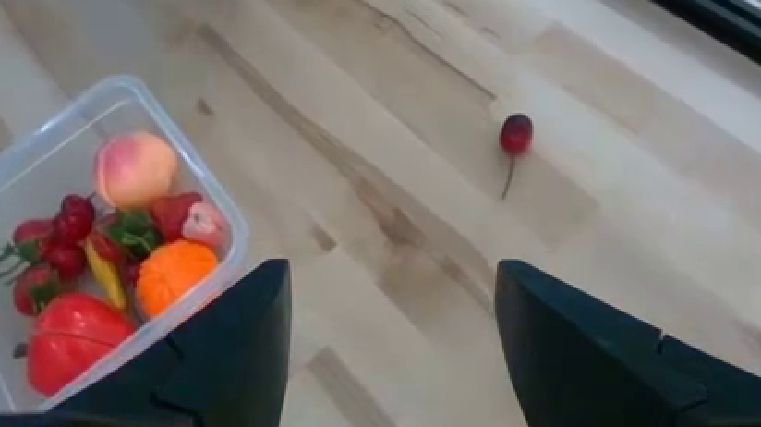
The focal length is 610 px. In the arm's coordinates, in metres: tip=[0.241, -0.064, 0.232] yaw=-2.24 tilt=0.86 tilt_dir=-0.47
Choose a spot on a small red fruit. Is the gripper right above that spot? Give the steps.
Small red fruit: pixel (516, 132)
Spot straight below the gripper: (474, 421)
Gap right in the picture ≈ 0.041 m
Gap up in the picture ≈ 0.165 m
Picture right, in the arm's axes = (cos(yaw), sin(yaw)) = (cos(-2.24), sin(-2.24)) = (-0.620, -0.784)
Picture up, in the arm's axes = (-sin(yaw), cos(yaw)) = (0.784, -0.620)
Move = gap right × picture right + gap up × picture up = 0.041 × (-0.620, -0.784) + 0.165 × (0.784, -0.620) = (0.104, -0.134) m
Target = tip + move = (0.241, -0.064) + (0.104, -0.134) = (0.345, -0.198) m
Length of the move = √(0.104² + (-0.134)²) = 0.170 m
Lined up (within 0.02 m)? 0.170 ≥ 0.02, so no
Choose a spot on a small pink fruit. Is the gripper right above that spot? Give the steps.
Small pink fruit: pixel (135, 156)
Spot straight below the gripper: (474, 421)
Gap right in the picture ≈ -0.197 m
Gap up in the picture ≈ 0.158 m
Picture right, in the arm's axes = (cos(yaw), sin(yaw)) = (cos(-2.24), sin(-2.24)) = (-0.620, -0.784)
Picture up, in the arm's axes = (-sin(yaw), cos(yaw)) = (0.784, -0.620)
Move = gap right × picture right + gap up × picture up = -0.197 × (-0.620, -0.784) + 0.158 × (0.784, -0.620) = (0.246, 0.056) m
Target = tip + move = (0.241, -0.064) + (0.246, 0.056) = (0.487, -0.008) m
Length of the move = √(0.246² + 0.056²) = 0.252 m
Lined up (within 0.02 m)? 0.252 ≥ 0.02, so no
